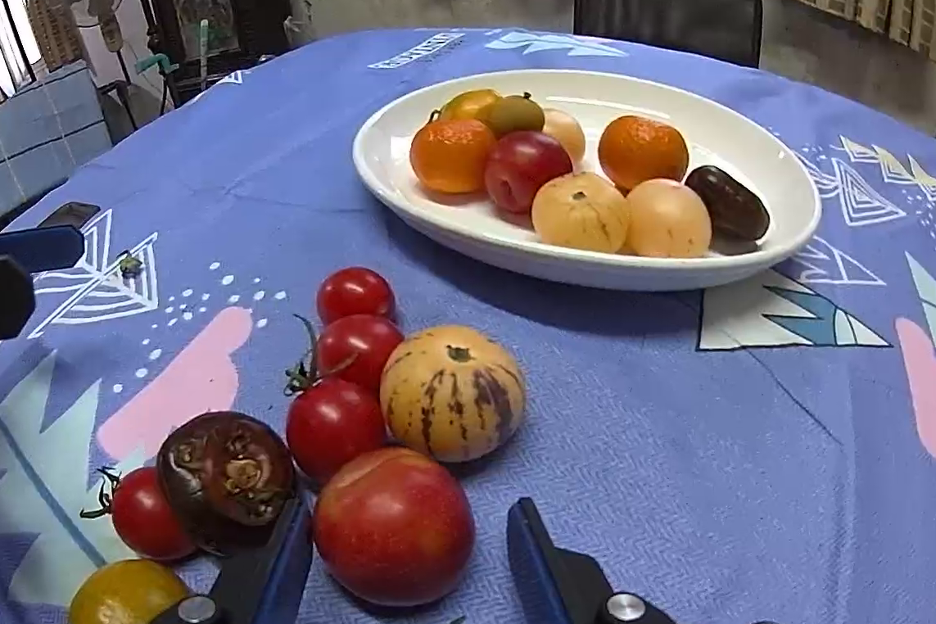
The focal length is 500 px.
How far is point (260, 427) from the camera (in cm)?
14.2
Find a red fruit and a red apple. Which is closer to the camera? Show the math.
Red fruit: pixel (394, 524), depth ≈ 10.7 cm
Red apple: pixel (526, 162), depth ≈ 20.0 cm
Depths: 10.7 < 20.0
Closer: red fruit
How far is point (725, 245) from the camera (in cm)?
19.2
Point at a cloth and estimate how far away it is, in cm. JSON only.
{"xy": [744, 446], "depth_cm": 14.0}
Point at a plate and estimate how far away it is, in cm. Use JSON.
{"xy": [721, 136], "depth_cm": 25.1}
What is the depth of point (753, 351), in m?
0.164
